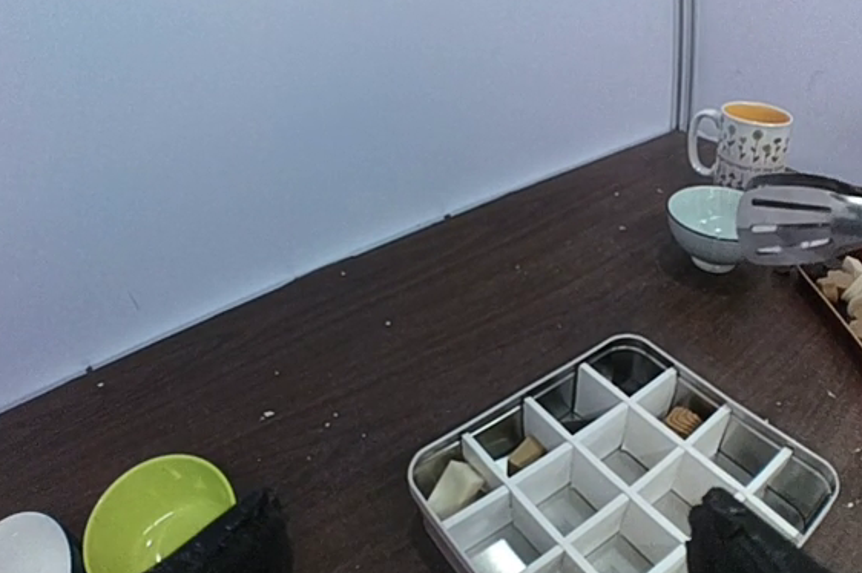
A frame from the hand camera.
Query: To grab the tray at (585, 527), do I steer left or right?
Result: right
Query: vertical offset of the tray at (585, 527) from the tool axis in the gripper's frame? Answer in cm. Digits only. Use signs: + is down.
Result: 13.3
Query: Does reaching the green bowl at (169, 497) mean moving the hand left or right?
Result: left
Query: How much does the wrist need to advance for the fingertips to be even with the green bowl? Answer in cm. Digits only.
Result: 12.1
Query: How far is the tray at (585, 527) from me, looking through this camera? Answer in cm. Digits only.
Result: 23.1
